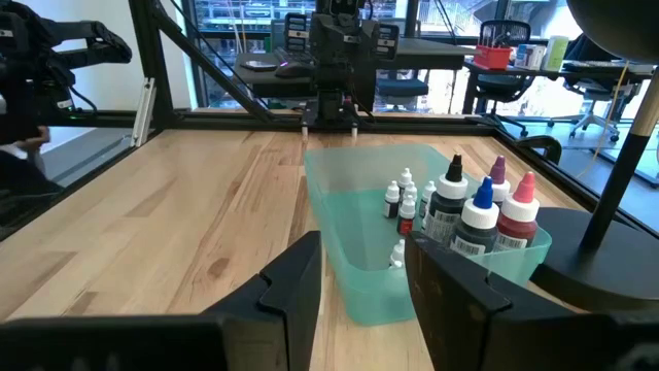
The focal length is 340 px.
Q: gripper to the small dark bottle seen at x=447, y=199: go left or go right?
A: right
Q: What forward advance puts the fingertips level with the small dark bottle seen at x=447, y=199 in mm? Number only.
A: 195
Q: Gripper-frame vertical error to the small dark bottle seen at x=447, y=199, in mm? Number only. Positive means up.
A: -66
